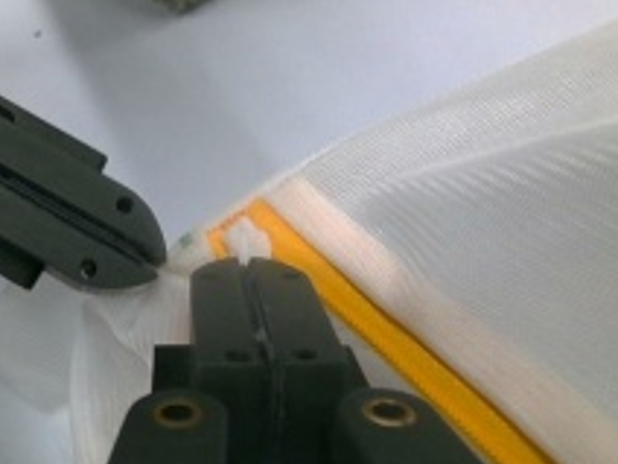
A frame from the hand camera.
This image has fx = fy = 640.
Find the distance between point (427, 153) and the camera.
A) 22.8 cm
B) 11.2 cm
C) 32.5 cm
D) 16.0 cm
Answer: D
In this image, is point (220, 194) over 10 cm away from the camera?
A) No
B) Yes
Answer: B
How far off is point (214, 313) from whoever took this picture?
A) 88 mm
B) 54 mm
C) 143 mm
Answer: A
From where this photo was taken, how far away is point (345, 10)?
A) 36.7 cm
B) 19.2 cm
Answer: B
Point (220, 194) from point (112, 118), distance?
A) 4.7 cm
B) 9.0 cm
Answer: A
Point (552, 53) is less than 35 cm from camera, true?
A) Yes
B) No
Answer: A
